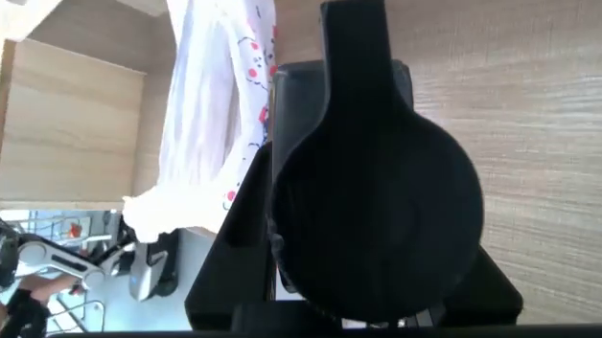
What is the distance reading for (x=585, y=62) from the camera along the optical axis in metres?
0.261

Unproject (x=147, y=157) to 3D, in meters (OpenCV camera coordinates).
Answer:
(-0.367, -0.028, 0.745)

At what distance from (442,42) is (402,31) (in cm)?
5.3

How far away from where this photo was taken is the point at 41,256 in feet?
4.919

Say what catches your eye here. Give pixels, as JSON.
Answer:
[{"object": "dark box", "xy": [287, 101]}]

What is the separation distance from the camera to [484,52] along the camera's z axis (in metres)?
0.310

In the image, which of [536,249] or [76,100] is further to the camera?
[76,100]

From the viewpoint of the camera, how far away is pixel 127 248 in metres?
1.918

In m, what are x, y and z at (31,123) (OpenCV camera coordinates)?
(-0.545, -0.093, 0.626)

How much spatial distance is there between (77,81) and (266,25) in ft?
1.585

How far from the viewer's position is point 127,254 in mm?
1941

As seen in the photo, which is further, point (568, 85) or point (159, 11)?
point (159, 11)

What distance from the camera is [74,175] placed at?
693 millimetres

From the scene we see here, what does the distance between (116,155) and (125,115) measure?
0.327 feet

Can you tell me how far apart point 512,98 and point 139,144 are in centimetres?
77.2

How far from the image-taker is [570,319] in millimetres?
244

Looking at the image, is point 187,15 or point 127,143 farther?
point 127,143

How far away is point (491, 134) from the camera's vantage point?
297mm
